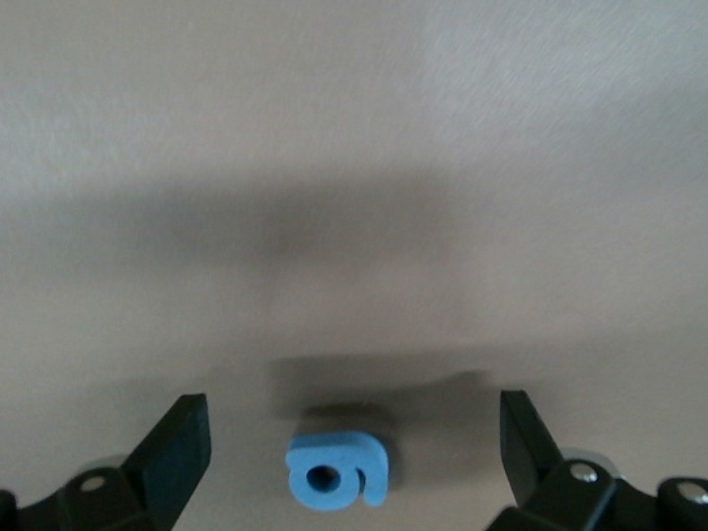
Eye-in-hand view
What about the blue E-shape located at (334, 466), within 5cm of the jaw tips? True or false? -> True
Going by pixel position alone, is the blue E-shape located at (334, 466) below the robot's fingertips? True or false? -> True
